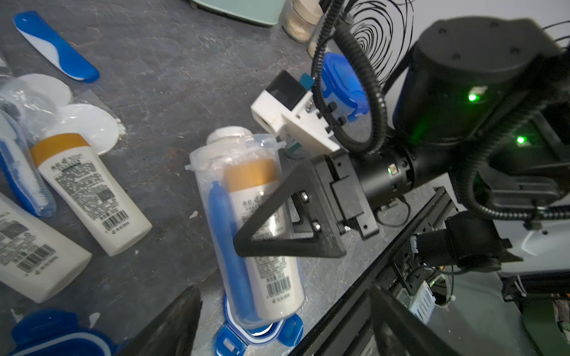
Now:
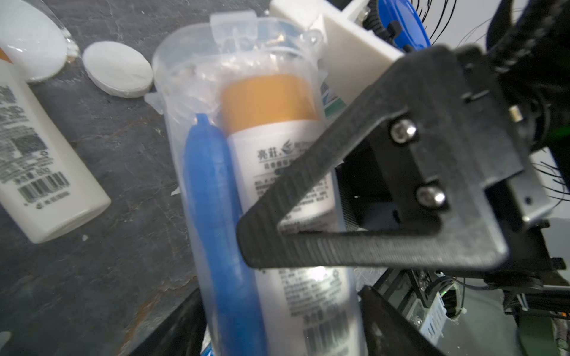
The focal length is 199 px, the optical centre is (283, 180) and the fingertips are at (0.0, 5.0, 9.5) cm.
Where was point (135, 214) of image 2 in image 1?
[166, 234]
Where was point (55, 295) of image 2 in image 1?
[122, 289]
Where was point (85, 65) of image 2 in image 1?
[129, 137]
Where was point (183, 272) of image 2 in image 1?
[202, 272]
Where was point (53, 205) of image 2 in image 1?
[121, 231]
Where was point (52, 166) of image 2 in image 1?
[118, 207]
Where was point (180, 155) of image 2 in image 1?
[206, 201]
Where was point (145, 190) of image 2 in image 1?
[171, 216]
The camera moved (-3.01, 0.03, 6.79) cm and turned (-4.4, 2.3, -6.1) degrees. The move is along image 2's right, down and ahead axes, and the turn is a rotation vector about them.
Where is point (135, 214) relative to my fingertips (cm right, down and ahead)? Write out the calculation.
Same point in image 1: (166, 234)
Lens distortion: small
With the camera's turn undone = (166, 234) rotated by (4.4, -2.3, 6.1) degrees = (153, 206)
Shift in x = 153 - 135 = 18 px
Pixels from centre = 153 - 283 = -130 px
Depth = (focal length · move right - pixels from centre · move ahead) / shift = (199 · (-3.01) - (-130) · 6.79) / 18 = (-598.99 - (-882.7)) / 18 = 283.71 / 18 = 15.8 cm
Right of the camera = (x - centre x) · depth / focal length = (135 - 283) · 15.8 / 199 = -11.8 cm
Down from the camera = (y - centre y) · depth / focal length = (214 - 180) · 15.8 / 199 = 2.7 cm
Offset = (right, down, depth) - fingertips = (-11.8, 2.7, 15.8) - (0.0, 5.0, 9.5) = (-11.8, -2.3, 6.3) cm
Would closing now pinch that exact spot? no
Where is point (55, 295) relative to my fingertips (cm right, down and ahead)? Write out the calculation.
Same point in image 1: (122, 289)
Lens distortion: small
With the camera's turn undone = (122, 289) rotated by (4.4, -2.3, 6.1) degrees = (104, 255)
Shift in x = 104 - 55 = 49 px
Pixels from centre = 104 - 283 = -179 px
Depth = (focal length · move right - pixels from centre · move ahead) / shift = (199 · (-3.01) - (-179) · 6.79) / 49 = (-598.99 - (-1215.41)) / 49 = 616.42 / 49 = 12.6 cm
Right of the camera ≈ -14.5 cm
Down from the camera ≈ 6.8 cm
Offset = (right, down, depth) - fingertips = (-14.5, 6.8, 12.6) - (0.0, 5.0, 9.5) = (-14.5, 1.8, 3.1) cm
Would closing now pinch that exact spot? no
